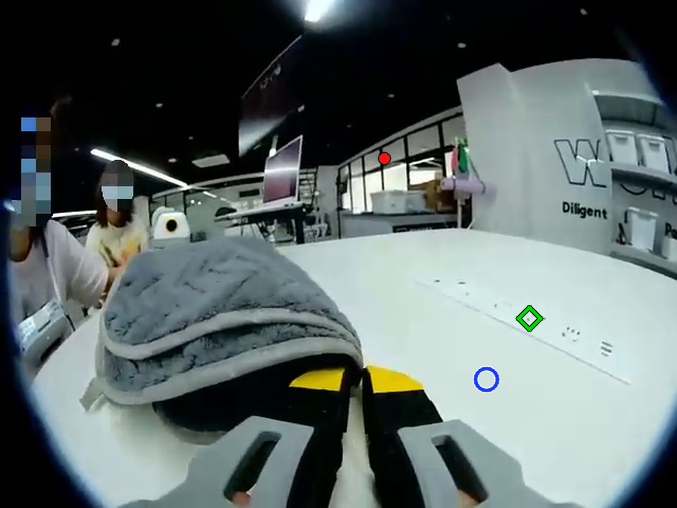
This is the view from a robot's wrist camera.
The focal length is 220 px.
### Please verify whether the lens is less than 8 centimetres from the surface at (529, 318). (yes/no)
no

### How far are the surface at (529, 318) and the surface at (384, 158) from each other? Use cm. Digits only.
544.9

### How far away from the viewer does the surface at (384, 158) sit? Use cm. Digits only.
491.3

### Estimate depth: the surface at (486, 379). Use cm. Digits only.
11.1

